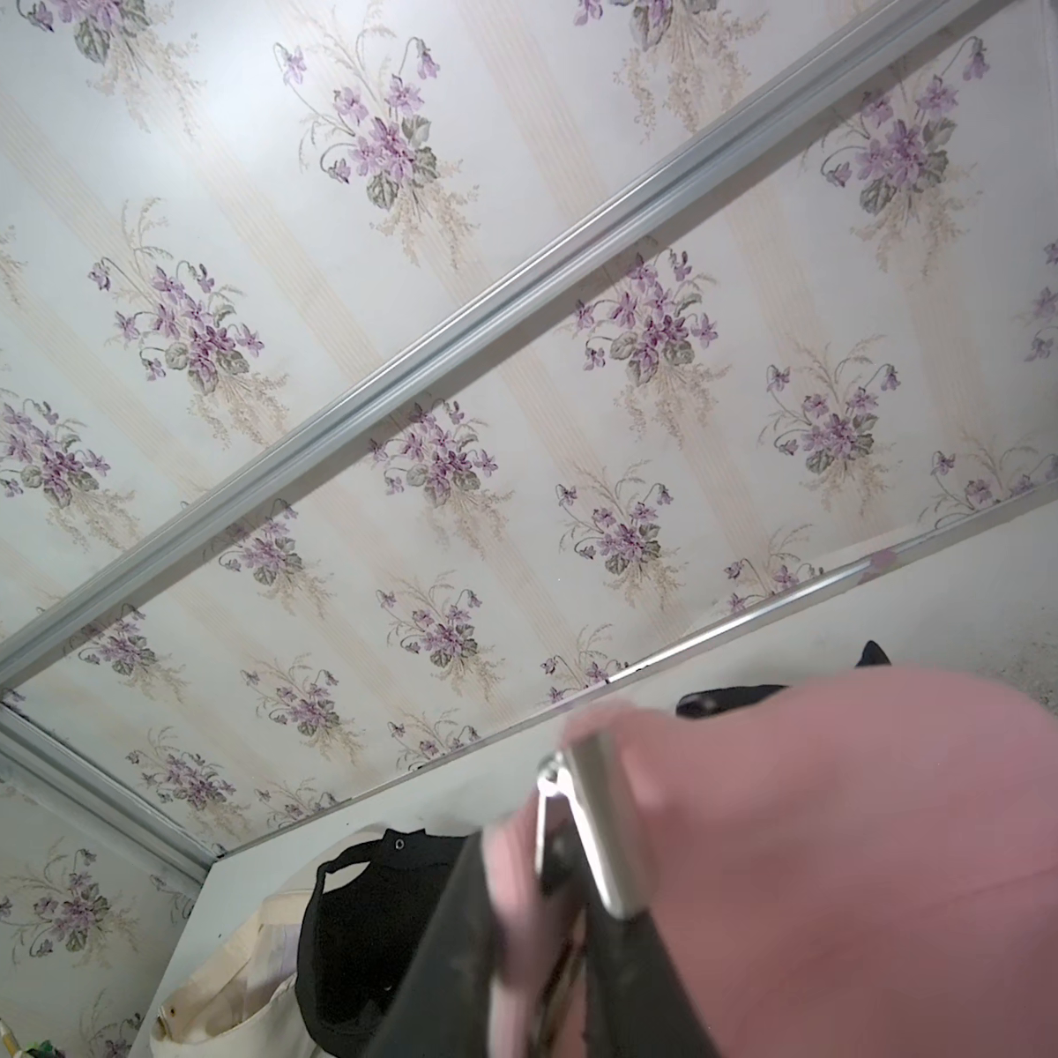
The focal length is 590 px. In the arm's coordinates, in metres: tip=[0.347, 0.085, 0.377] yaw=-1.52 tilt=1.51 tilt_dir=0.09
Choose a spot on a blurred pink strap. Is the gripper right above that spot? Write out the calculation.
Blurred pink strap: pixel (517, 880)
Where the gripper would land: (533, 863)
Gap right in the image ≈ 0.004 m
Gap up in the image ≈ -0.009 m
Image right, in the arm's axes = (cos(yaw), sin(yaw)) = (cos(-1.52), sin(-1.52)) = (0.051, -0.999)
Image up, in the arm's axes = (-sin(yaw), cos(yaw)) = (0.999, 0.051)
Move = gap right × image right + gap up × image up = 0.004 × (0.051, -0.999) + (-0.009) × (0.999, 0.051) = (-0.009, -0.004) m
New position = tip + move = (0.347, 0.085) + (-0.009, -0.004) = (0.338, 0.081) m
Length of the move = √((-0.009)² + (-0.004)²) = 0.010 m
Lined up (within 0.02 m)? 0.010 < 0.02, so yes
